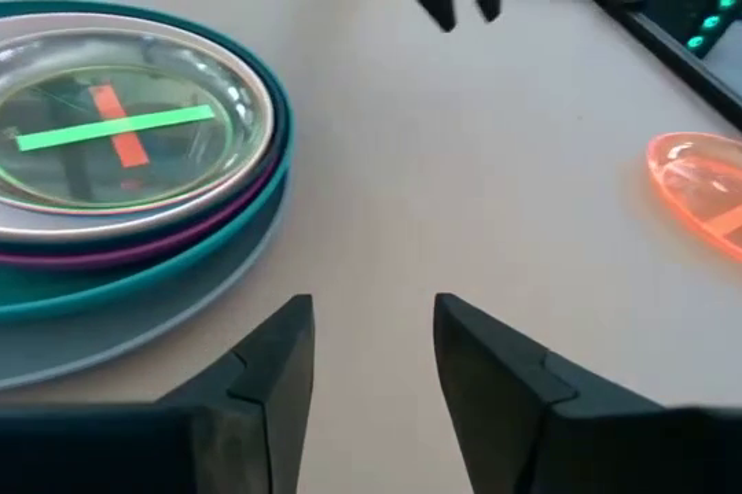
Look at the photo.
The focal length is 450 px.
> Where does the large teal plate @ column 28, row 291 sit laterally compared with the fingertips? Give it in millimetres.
left by 138 mm
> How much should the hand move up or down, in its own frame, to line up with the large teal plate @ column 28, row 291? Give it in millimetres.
down by 27 mm
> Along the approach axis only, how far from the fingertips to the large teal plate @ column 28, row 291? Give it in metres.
approximately 0.073 m
